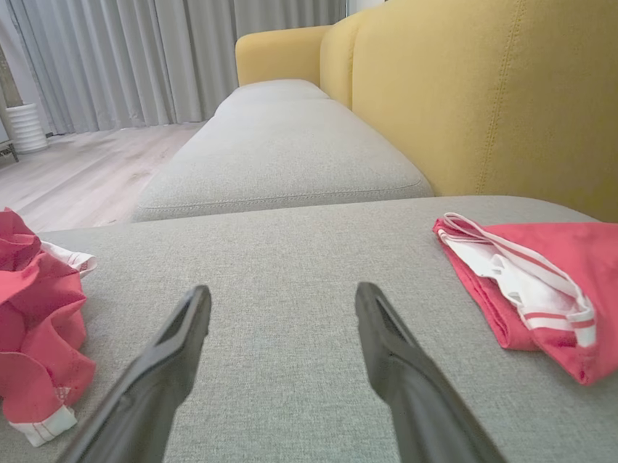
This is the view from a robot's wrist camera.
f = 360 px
Looking through the camera, pixel (227, 179) is about six hundred forty-seven millimetres away.
The 3D distance between pixel (306, 398) and pixel (227, 179) comes to five hundred thirteen millimetres.
Of pixel (306, 398) and pixel (280, 315), the one with the larger depth is pixel (280, 315).
Pixel (52, 101) lies at roughly three thousand three hundred forty-four millimetres from the camera.
Comparing pixel (181, 231) and pixel (144, 26), the smaller distance from the camera belongs to pixel (181, 231).
In the real scene, pixel (280, 315) and pixel (335, 365) are separated by fifty-seven millimetres, point to point.
From the viewpoint of this photo, pixel (335, 365) is two hundred eleven millimetres away.
